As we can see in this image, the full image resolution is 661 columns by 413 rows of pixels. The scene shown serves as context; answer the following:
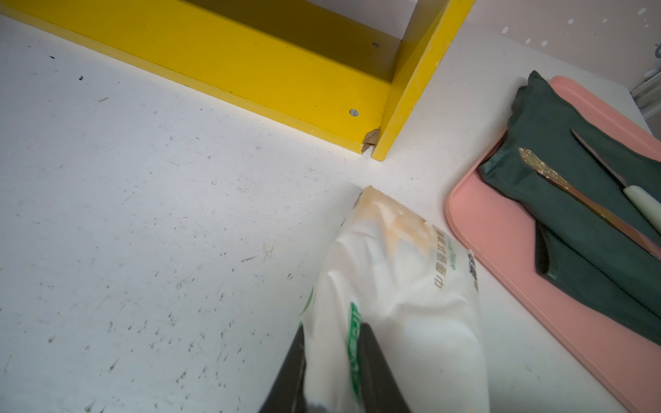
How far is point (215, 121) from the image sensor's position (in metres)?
0.21

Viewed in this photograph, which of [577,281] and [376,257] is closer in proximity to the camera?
[376,257]

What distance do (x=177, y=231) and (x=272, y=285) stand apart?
0.252 ft

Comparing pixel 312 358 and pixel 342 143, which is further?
pixel 342 143

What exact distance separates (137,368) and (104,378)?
0.049 ft

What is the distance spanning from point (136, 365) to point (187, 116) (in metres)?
0.18

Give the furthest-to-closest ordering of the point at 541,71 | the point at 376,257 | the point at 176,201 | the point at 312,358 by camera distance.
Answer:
1. the point at 541,71
2. the point at 176,201
3. the point at 376,257
4. the point at 312,358

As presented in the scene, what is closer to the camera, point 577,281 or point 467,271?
point 467,271

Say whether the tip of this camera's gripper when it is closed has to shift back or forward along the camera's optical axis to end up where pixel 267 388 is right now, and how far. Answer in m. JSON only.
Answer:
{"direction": "forward", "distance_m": 0.041}

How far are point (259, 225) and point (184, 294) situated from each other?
0.06m

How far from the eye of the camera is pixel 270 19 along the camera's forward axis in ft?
0.92

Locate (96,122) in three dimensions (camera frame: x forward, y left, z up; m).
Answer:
(0.189, 0.192, 0.062)

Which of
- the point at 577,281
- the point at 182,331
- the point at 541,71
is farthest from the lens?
the point at 541,71

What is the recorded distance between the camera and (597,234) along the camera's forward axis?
0.757 ft

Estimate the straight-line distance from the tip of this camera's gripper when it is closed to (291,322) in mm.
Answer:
68

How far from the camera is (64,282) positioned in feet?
0.46

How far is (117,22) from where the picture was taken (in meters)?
0.23

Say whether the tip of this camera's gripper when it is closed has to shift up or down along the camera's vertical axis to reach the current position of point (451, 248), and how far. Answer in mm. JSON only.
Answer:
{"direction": "up", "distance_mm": 26}

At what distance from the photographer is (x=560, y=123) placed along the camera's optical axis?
0.31 meters

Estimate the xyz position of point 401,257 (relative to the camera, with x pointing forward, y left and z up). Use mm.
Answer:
(122, -37, -26)

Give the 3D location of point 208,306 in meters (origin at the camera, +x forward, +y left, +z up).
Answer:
(0.148, 0.079, -0.061)

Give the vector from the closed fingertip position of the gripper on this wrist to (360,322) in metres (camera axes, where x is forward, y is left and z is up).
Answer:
(0.003, -0.012, 0.004)

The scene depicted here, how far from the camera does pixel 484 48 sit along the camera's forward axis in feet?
1.26

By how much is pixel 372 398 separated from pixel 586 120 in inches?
18.46

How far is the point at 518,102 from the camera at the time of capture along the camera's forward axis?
0.954ft

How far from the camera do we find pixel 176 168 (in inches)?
7.28

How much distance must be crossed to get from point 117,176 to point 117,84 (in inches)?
3.76
